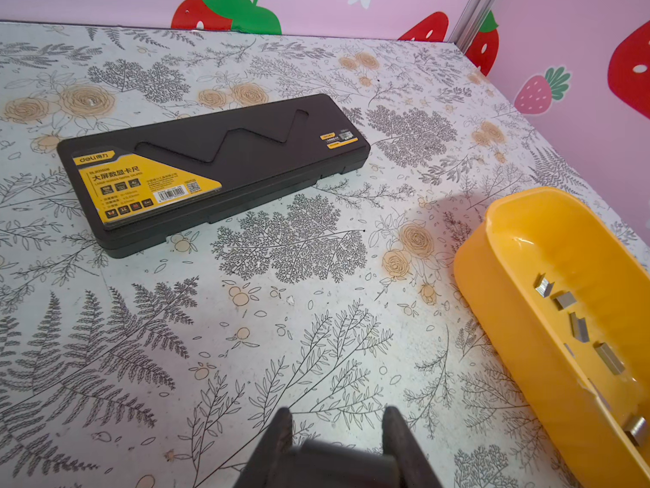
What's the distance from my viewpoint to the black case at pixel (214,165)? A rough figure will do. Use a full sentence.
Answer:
The distance between the lens and the black case at pixel (214,165) is 24 centimeters.
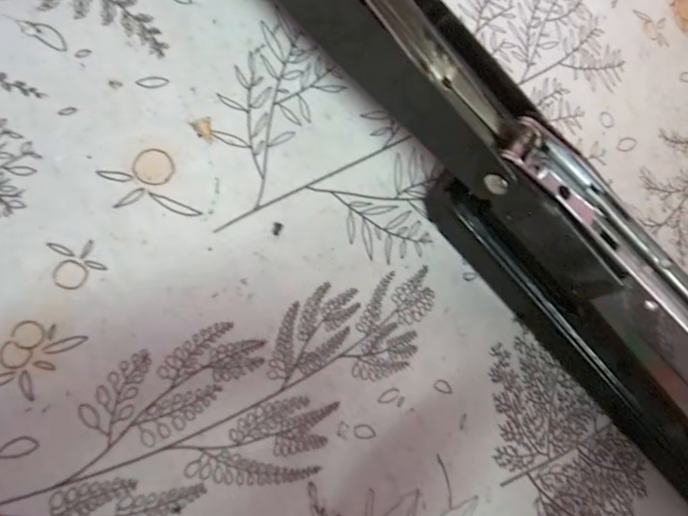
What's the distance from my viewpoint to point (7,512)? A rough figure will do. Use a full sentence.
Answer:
The distance between the lens and point (7,512) is 12 centimeters.
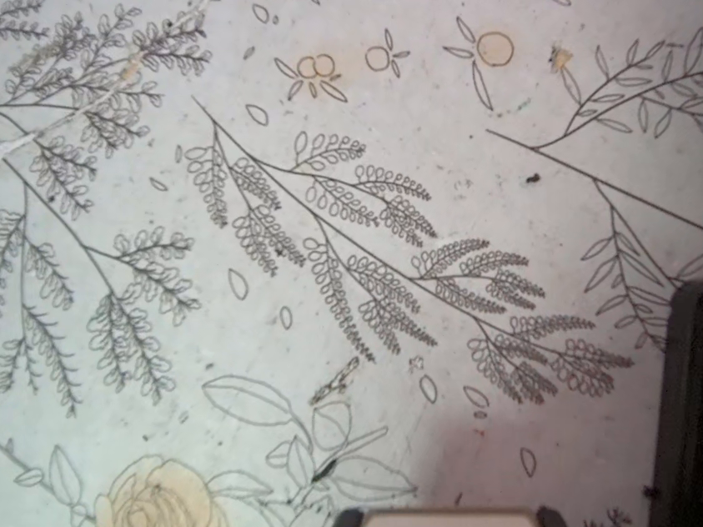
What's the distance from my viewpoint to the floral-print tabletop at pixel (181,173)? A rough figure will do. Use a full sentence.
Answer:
The distance between the lens and the floral-print tabletop at pixel (181,173) is 14 centimeters.
